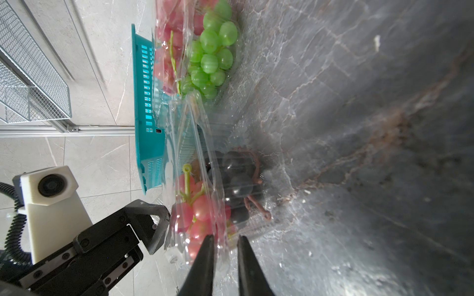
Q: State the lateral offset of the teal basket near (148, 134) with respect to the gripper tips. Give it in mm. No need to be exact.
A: 124 millimeters to the left.
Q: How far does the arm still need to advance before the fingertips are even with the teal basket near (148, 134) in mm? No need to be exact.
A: 174 millimeters.
